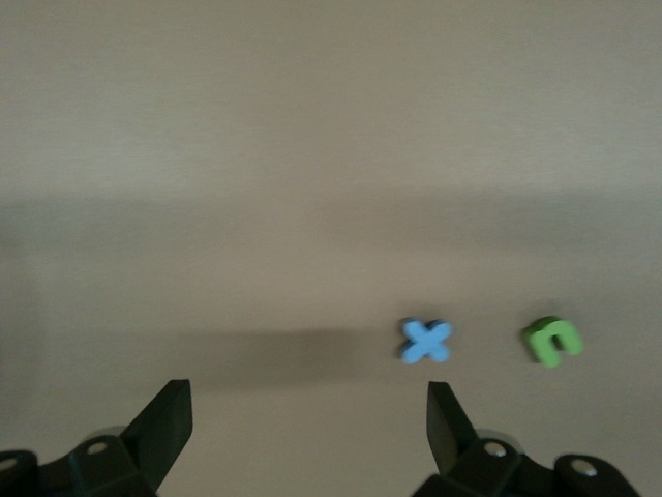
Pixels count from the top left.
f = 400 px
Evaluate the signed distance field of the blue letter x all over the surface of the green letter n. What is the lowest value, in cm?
4.1 cm
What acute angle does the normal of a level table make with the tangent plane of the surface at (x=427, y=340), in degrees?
87 degrees
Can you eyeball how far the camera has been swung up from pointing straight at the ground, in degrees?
9 degrees
